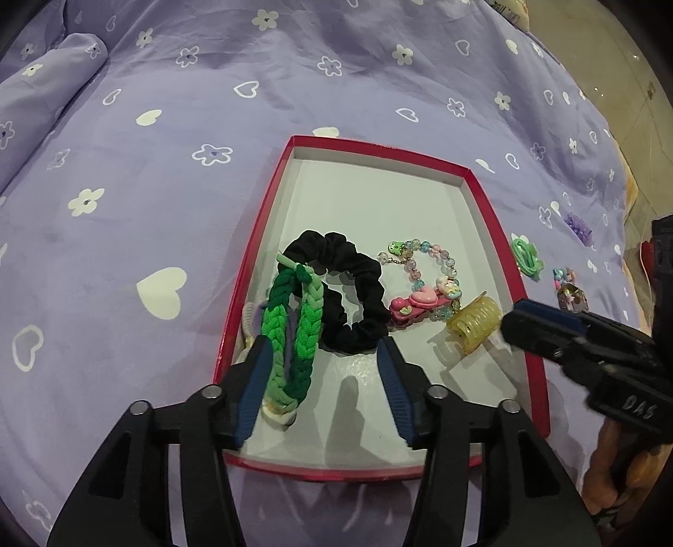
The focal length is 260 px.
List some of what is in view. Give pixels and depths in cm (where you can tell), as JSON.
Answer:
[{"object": "purple bedsheet", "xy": [168, 177], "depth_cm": 19.6}, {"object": "black scrunchie", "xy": [358, 290], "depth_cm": 16.9}, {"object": "green braided band", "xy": [309, 312]}, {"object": "pink clip", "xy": [414, 305], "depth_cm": 16.3}, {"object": "red tray", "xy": [480, 198], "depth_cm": 23.1}, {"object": "bead bracelet", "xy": [421, 261]}]

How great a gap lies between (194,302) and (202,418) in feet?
0.333

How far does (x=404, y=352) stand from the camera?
159 mm

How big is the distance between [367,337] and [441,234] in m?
0.133

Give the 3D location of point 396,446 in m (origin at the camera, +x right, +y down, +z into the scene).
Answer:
(0.042, 0.100, 0.125)

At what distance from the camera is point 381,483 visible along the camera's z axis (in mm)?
106

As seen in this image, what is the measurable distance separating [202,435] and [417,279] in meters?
0.174

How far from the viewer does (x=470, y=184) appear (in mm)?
248

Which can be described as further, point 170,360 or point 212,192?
point 212,192

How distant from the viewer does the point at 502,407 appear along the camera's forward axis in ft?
0.204

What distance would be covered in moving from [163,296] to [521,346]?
210mm

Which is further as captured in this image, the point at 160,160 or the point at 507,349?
the point at 160,160

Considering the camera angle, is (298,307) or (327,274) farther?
(327,274)

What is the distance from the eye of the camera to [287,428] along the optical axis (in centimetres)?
12.5

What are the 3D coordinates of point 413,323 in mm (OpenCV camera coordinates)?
(61, 32, 170)

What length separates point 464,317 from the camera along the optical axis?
0.146 meters

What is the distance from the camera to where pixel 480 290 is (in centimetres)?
19.3

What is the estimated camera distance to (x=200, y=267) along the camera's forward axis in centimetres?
16.2
